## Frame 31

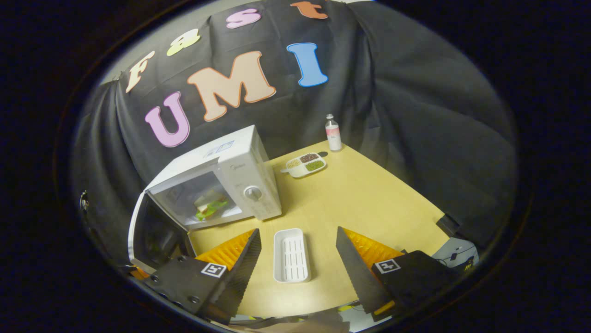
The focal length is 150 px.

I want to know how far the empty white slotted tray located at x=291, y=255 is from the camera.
Roughly 10.9 in.
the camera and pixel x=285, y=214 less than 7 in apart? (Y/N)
N.
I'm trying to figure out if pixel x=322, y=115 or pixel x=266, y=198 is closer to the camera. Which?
Closer: pixel x=266, y=198
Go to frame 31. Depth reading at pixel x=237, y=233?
That's 15.1 in.
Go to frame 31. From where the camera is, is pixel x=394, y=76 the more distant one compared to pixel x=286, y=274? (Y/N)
Y.
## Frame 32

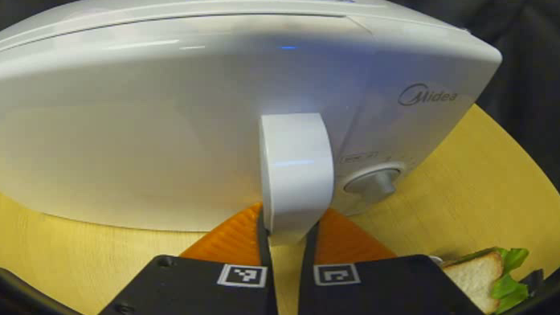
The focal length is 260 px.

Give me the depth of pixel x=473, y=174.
The camera is 12.2 in from pixel x=473, y=174.
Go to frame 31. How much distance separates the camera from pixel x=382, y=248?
3.4 in or so.
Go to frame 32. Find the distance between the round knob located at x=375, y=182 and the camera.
The camera is 6.0 in from the round knob located at x=375, y=182.
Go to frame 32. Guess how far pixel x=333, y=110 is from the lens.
That's 3.6 in.
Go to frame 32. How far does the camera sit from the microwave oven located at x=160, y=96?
It's 3.1 in away.
